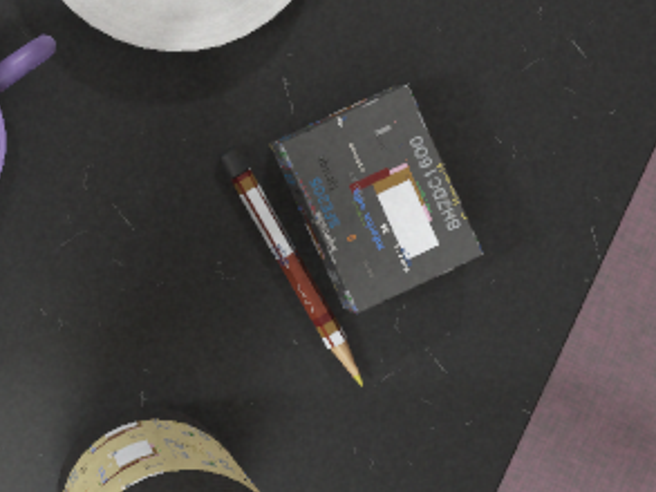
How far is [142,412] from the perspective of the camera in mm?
787

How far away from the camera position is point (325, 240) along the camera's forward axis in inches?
30.99

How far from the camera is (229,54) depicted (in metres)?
0.802

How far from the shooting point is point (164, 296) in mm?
803

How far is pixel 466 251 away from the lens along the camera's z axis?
802 millimetres

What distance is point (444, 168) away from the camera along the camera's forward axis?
797 millimetres
